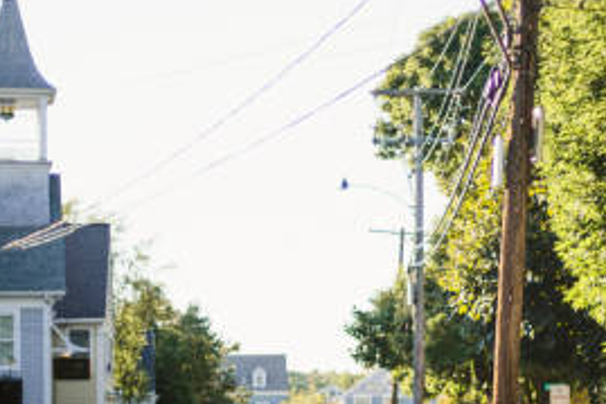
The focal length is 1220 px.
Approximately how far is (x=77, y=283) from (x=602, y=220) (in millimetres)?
35022

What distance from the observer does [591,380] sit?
1320 inches

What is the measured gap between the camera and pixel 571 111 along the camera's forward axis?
19.8m

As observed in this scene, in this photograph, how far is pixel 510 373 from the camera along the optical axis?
47.2 feet

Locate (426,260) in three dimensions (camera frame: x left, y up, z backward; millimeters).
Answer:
(-3892, -1835, -38338)

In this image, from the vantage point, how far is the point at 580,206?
19.4m

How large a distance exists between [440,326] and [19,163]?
16.6 m

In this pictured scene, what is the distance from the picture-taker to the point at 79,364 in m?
49.0

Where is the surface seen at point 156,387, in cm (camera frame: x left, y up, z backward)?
(833, -1058, -7058)

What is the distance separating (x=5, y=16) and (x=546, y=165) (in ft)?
99.8

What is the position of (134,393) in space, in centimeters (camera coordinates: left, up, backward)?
(787, -898, -5786)

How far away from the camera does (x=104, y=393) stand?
50.2 m

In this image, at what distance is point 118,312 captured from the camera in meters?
61.2

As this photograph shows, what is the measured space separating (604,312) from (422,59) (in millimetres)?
25951

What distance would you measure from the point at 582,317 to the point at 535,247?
292 cm

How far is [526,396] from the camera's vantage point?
41478mm

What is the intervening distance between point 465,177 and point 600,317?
4.37 meters

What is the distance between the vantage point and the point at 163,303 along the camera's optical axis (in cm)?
7014
